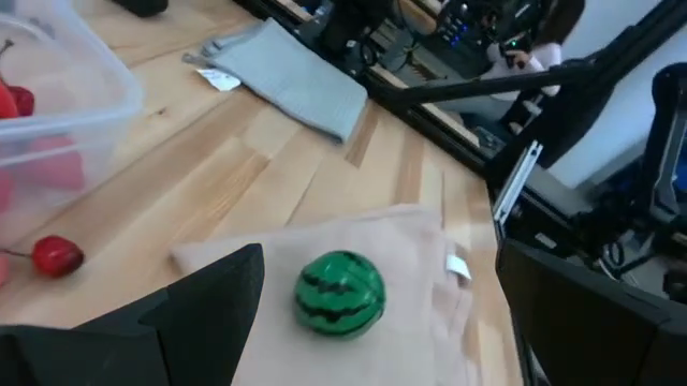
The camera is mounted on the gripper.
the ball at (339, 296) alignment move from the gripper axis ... 1.5 centimeters to the left; 7.5 centimeters down
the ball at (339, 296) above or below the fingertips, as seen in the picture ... below
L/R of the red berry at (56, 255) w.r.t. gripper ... left
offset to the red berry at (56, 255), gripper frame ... 15.8 centimeters to the left; 3.3 centimeters down; 5.6 centimeters forward
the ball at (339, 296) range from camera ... 21.3 centimeters
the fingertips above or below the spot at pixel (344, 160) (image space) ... below
